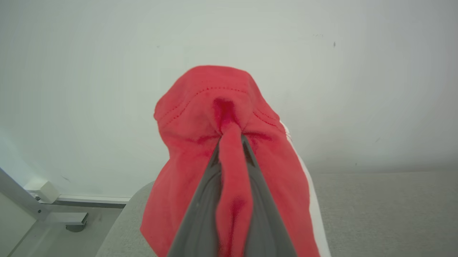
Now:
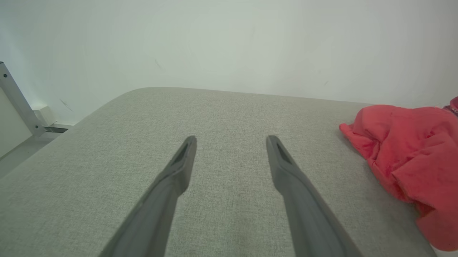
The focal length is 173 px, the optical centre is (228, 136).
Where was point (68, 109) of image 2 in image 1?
[70, 183]
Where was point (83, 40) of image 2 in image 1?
[75, 119]
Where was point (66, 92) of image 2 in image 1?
[65, 168]
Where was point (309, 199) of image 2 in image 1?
on the gripper
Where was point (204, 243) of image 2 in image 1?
out of view
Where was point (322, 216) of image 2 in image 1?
on the gripper
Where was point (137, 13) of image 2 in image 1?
[136, 88]
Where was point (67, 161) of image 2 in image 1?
out of view
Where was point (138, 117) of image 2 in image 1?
out of view
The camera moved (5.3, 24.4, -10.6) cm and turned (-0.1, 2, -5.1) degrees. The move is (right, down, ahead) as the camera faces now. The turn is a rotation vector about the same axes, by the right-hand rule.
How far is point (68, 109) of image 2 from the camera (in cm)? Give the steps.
In image 1: (70, 183)
Lens distortion: too large to triangulate
Depth ≈ 72.5 cm
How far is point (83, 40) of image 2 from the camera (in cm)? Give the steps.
In image 1: (75, 119)
Lens distortion: too large to triangulate
Depth ≈ 57.0 cm
